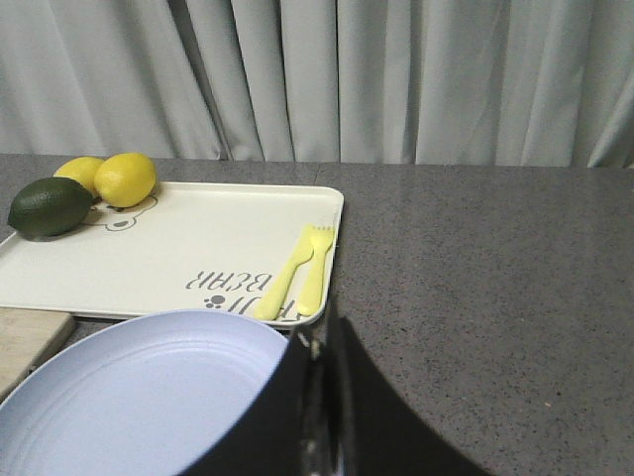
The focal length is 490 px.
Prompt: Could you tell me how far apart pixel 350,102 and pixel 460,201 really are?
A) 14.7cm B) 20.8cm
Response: B) 20.8cm

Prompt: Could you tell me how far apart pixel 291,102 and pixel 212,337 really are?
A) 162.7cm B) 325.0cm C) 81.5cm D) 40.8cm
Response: D) 40.8cm

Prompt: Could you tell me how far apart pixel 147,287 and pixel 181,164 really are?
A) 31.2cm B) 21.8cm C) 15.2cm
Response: A) 31.2cm

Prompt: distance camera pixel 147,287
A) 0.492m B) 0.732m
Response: A) 0.492m

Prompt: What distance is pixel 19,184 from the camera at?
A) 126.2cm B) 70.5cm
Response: B) 70.5cm

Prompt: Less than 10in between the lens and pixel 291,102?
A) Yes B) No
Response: B) No

